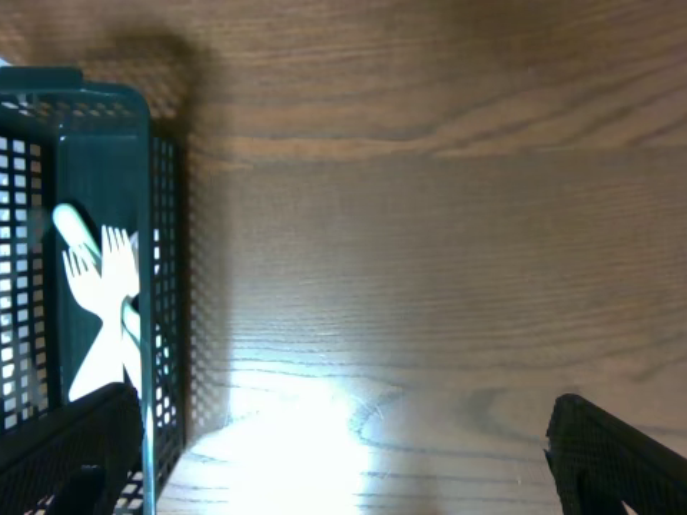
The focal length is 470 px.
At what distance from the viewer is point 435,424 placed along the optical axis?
1.199 feet

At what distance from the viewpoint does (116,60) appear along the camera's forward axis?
360 millimetres

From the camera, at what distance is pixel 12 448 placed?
6.8 centimetres

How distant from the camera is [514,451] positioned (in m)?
0.363

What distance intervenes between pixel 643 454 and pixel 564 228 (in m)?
0.311

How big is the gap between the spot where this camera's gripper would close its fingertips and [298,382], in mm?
284

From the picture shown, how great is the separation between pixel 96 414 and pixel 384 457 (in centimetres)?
32.5

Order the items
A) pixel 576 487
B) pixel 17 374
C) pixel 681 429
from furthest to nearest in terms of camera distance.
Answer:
pixel 681 429 > pixel 17 374 > pixel 576 487

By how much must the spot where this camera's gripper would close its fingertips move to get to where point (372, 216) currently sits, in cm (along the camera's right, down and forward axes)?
(2.3, -6.6, 26.2)

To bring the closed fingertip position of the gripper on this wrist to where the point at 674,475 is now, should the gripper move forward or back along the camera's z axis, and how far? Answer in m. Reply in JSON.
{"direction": "back", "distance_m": 0.032}

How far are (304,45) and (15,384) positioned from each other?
328 mm

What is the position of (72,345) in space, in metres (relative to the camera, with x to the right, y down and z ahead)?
(-0.218, 0.071, 0.370)

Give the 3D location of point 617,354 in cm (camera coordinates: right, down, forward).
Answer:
(21.0, 7.4, 35.4)

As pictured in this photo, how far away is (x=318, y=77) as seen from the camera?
1.156ft

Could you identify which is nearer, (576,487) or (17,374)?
(576,487)

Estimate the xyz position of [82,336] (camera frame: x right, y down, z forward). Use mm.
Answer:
(-210, 64, 370)

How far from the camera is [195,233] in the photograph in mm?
365

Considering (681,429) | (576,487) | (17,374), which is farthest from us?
(681,429)

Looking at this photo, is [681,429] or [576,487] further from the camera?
[681,429]

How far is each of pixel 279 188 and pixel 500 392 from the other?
9.19 inches

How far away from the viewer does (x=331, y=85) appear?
0.352 metres

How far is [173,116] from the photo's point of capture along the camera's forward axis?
0.360 m

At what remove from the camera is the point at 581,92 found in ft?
1.125

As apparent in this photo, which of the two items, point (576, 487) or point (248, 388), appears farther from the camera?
point (248, 388)

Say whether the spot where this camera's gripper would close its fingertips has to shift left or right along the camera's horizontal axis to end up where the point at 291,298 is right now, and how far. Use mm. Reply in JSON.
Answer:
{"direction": "left", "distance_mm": 40}

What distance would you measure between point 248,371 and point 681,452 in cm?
34.2

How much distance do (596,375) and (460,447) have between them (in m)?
0.118
